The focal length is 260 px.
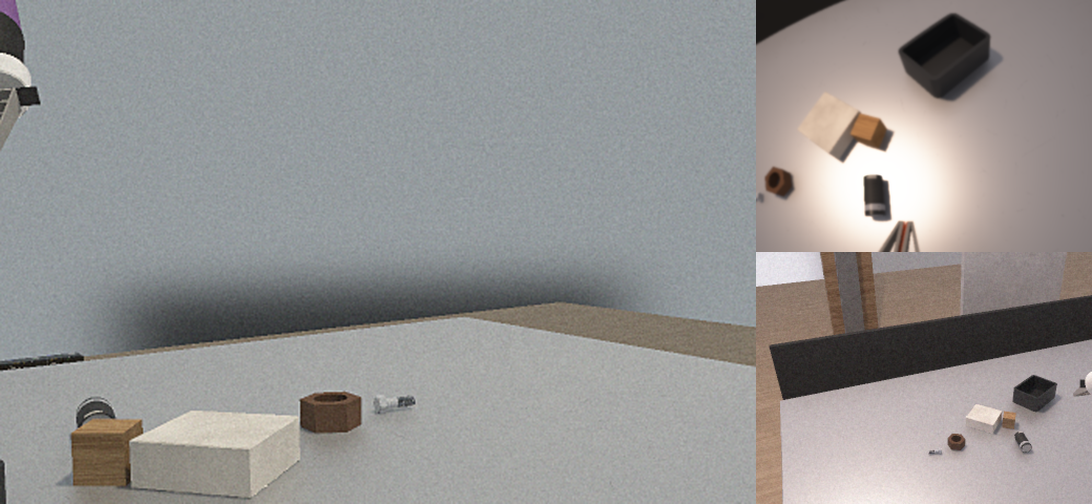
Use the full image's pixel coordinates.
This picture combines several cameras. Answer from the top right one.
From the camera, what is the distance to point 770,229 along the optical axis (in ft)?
1.04

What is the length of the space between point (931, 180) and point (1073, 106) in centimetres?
22.4

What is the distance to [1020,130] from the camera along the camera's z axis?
1.043ft

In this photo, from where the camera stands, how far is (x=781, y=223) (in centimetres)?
32.0

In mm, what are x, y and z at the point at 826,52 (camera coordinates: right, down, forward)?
(-185, -138, 447)

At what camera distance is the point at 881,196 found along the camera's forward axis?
11.58 inches

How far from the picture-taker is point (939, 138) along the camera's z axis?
33.3 centimetres

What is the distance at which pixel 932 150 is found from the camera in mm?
328

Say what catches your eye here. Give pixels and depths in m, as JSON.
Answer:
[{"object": "battery", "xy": [873, 195], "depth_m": 0.289}, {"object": "cube", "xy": [869, 130], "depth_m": 0.320}, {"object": "tray", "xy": [943, 52], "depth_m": 0.392}, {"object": "nut", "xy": [774, 179], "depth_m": 0.343}, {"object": "box", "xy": [831, 125], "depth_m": 0.339}]

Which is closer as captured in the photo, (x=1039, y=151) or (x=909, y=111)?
(x=1039, y=151)

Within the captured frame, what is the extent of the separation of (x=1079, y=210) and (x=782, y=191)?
0.40 meters

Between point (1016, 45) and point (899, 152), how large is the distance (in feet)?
0.81

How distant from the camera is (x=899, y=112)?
0.36 metres

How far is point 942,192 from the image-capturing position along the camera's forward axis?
0.30 meters

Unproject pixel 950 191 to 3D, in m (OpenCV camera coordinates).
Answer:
(0.031, 0.079, 0.301)
